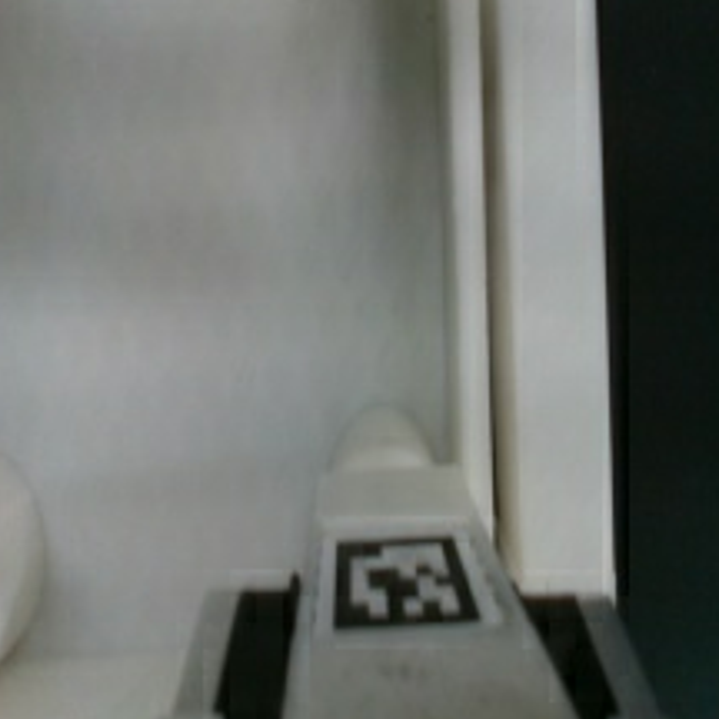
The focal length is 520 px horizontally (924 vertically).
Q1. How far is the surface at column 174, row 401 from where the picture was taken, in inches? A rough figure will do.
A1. 6

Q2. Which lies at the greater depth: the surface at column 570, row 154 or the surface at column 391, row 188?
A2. surface at column 391, row 188

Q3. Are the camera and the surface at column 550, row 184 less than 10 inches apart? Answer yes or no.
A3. Yes.

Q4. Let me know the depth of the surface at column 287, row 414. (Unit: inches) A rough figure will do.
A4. 6

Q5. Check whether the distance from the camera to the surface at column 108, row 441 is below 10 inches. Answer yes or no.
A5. Yes.

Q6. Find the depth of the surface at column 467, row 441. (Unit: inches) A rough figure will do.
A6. 5

